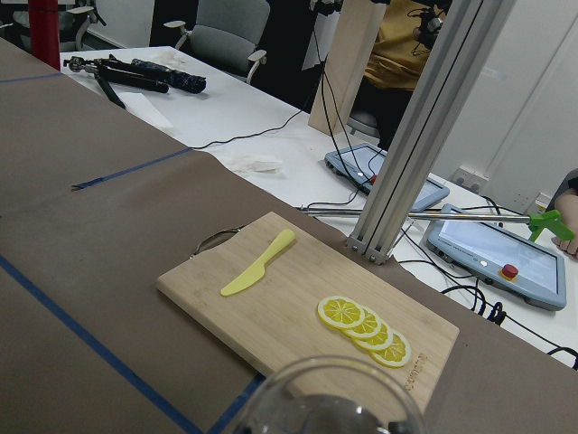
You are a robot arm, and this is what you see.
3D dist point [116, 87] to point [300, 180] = 0.606 metres
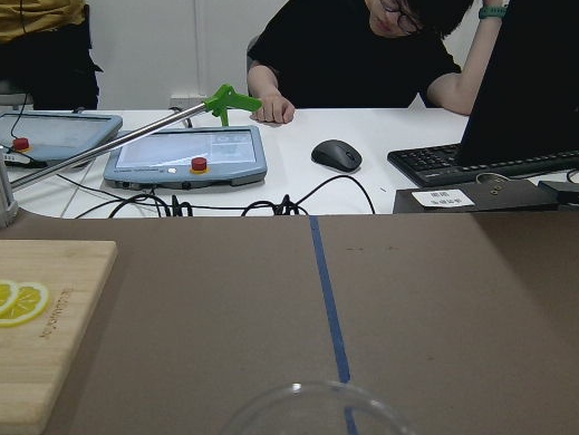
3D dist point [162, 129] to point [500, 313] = 0.780 metres
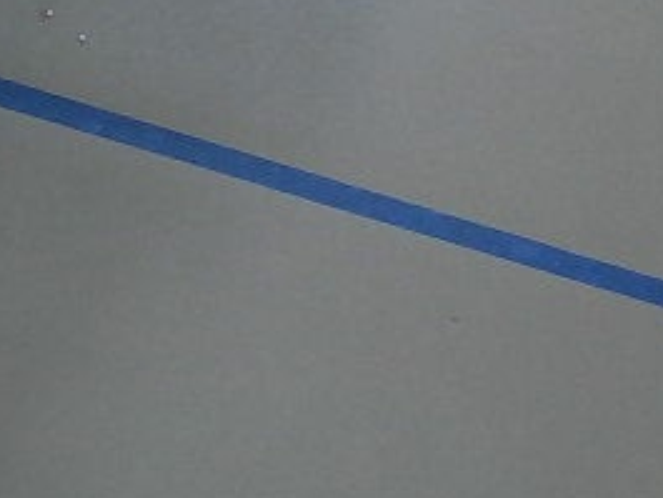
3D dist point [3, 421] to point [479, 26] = 0.233 metres
